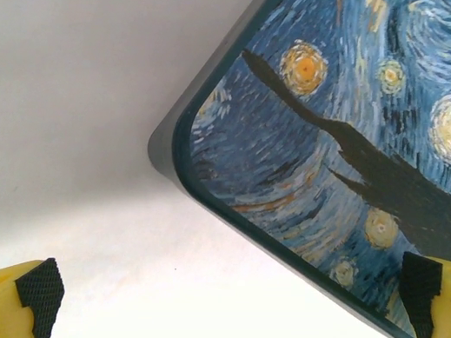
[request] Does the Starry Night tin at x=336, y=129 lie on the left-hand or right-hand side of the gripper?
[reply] right
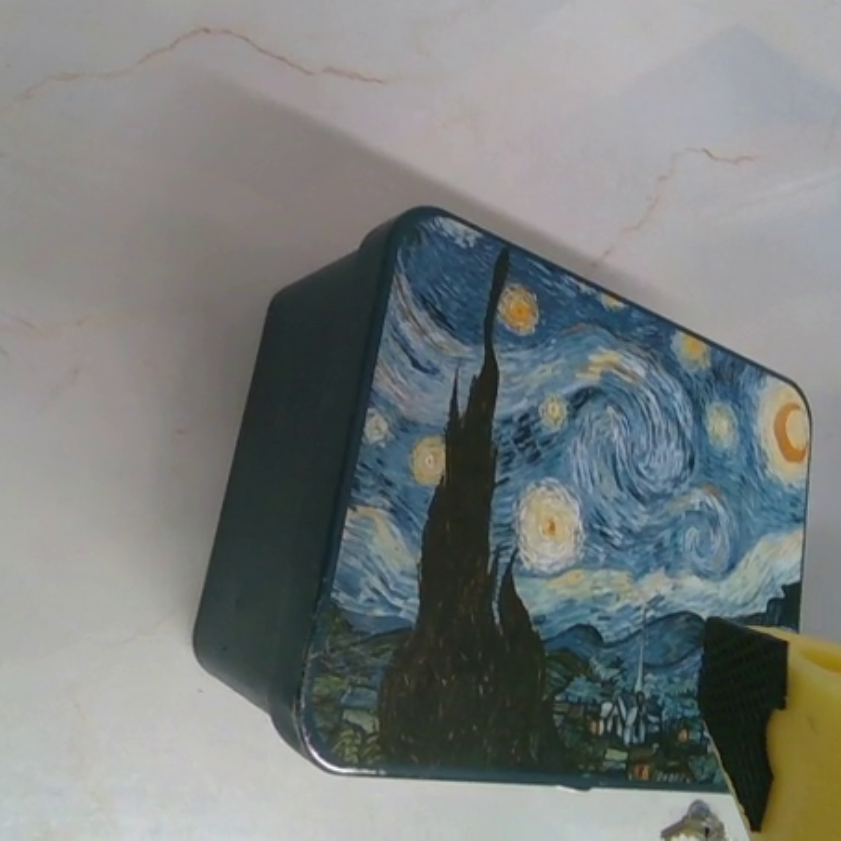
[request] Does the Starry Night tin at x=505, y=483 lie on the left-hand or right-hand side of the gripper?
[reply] right
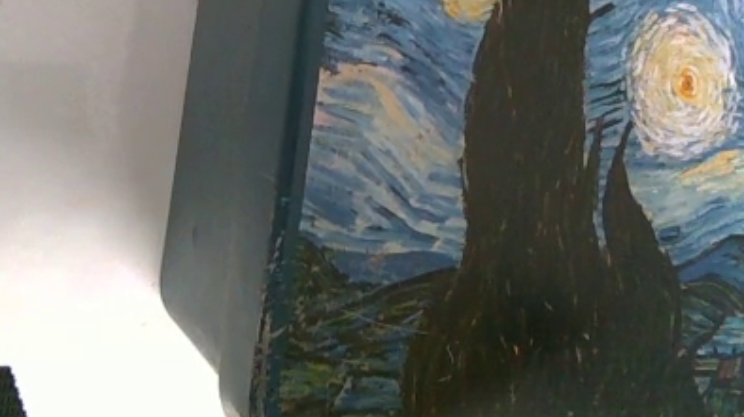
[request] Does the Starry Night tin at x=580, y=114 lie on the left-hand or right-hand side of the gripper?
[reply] right
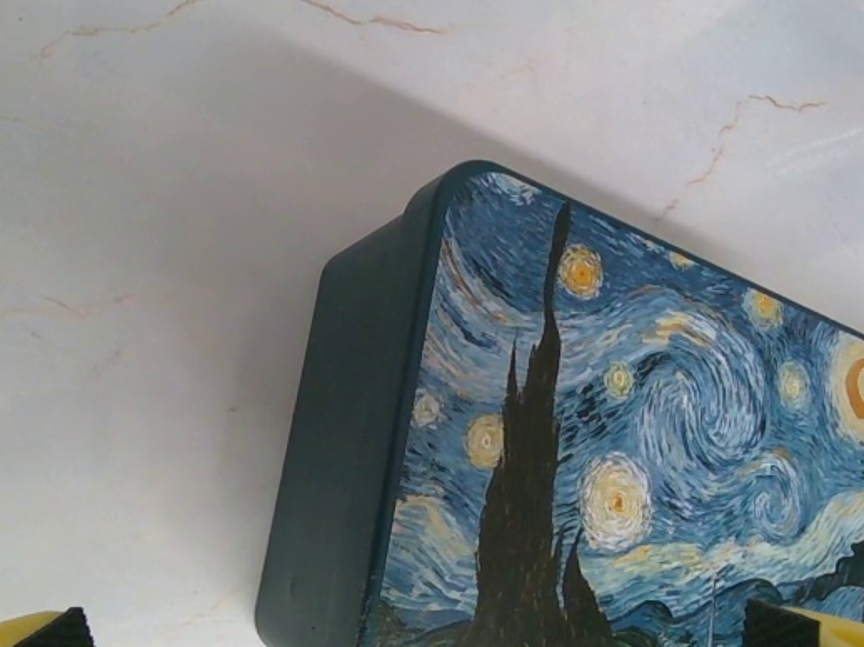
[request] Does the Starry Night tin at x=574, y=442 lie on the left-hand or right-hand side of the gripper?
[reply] right
